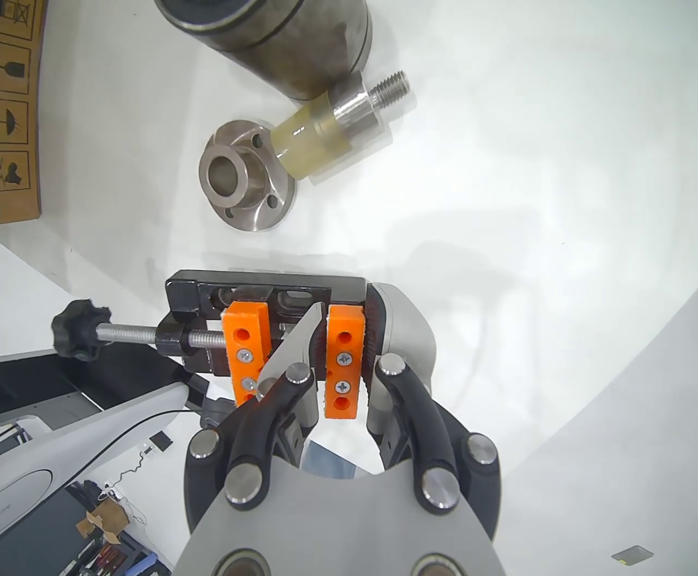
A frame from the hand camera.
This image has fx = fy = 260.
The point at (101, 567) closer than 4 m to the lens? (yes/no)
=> yes
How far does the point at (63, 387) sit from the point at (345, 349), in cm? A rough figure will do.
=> about 72 cm
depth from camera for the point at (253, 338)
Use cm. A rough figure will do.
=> about 12 cm
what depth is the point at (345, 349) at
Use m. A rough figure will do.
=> about 0.12 m
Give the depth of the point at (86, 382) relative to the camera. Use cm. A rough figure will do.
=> about 54 cm
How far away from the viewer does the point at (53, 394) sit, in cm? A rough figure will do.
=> about 49 cm
